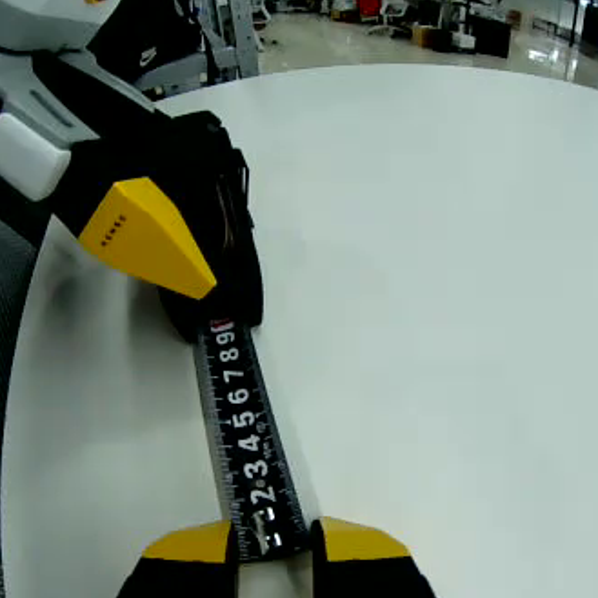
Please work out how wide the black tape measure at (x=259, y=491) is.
1.0 inches
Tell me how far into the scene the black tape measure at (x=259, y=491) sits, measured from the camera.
4.7 inches
